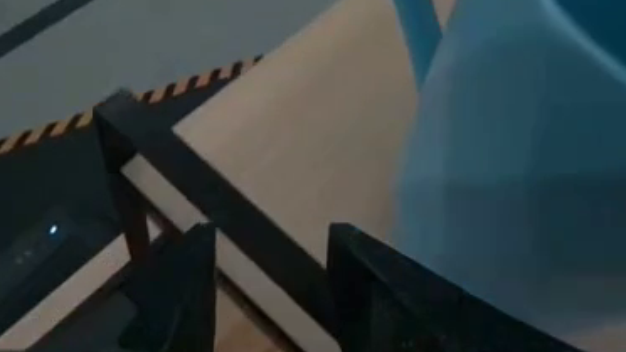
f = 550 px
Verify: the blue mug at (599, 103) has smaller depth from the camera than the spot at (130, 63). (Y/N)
Y.

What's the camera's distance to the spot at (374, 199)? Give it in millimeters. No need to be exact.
174mm.

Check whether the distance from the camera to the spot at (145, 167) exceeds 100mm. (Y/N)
Y.

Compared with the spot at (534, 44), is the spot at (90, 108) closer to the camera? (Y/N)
N.

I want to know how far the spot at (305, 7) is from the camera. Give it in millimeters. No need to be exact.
1609mm.

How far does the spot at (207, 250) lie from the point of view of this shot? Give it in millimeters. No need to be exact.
91mm.

